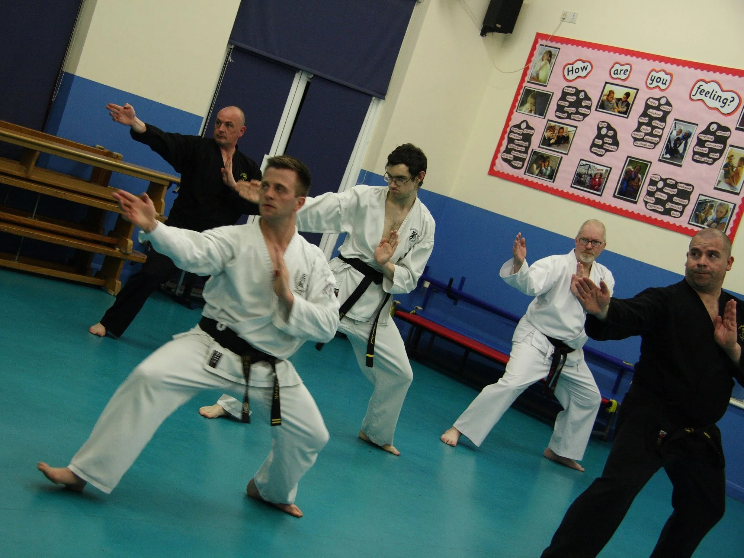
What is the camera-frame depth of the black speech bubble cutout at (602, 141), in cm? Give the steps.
Edge pixels: (602, 121), (602, 156)
Physical span across the line of sight ~ 31.8 cm
Span in pixels = 156 - 121 = 35 px
Focal length ~ 760 px
Distance = focal length * physical span / span in pixels = 760 * 31.8 / 35 = 690.5 cm
